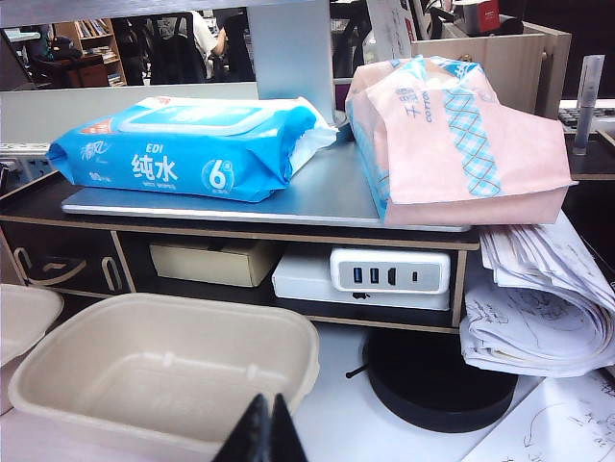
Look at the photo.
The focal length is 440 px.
- How far forward until the jaws are level with the USB hub located at (389, 271)?
A) 26.2 centimeters B) 17.0 centimeters
- B) 17.0 centimeters
- Advance the TCP 10 centimeters along its approach direction: would it remain short of the pink pack located at (452, 135)?
A) Yes B) No
- A) Yes
- Where does the USB hub located at (389, 271) sit laterally compared with the fingertips?
A) right by 5.6 centimeters B) left by 5.6 centimeters
- A) right by 5.6 centimeters
- Verify: TCP axis passes within 5 centimeters of the pink pack located at (452, 135).
A) No B) Yes
- A) No
